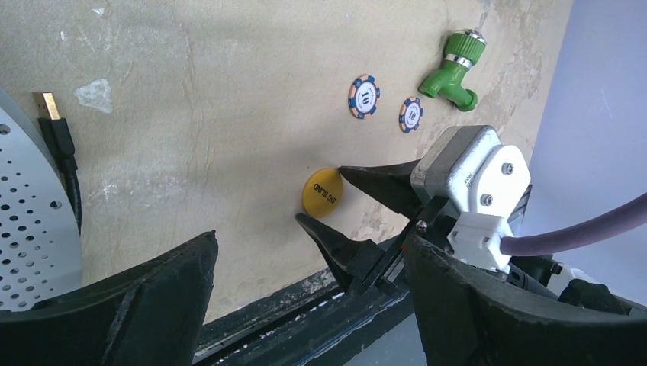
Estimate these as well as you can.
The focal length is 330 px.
[request] Where in the image can you see any loose chips?
[reply] (363, 97)
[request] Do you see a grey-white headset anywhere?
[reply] No.
